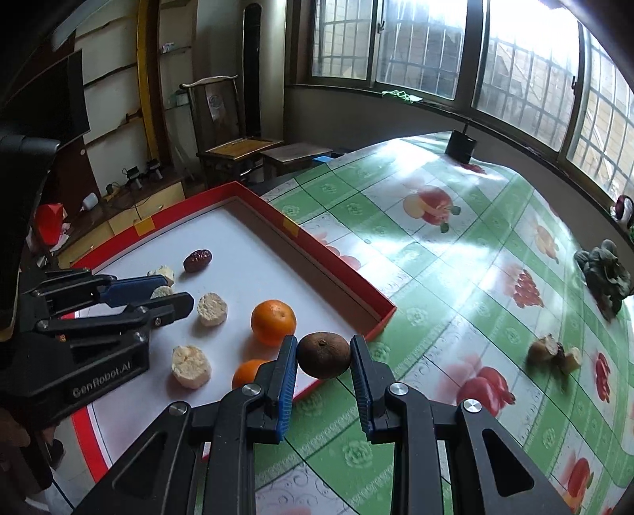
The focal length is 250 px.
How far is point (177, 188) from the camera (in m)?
1.35
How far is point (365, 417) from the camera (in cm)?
7.2
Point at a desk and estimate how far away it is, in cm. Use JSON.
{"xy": [456, 285], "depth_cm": 24.4}
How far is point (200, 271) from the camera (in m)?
0.22
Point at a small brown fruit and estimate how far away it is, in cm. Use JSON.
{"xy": [324, 355], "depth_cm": 10.4}
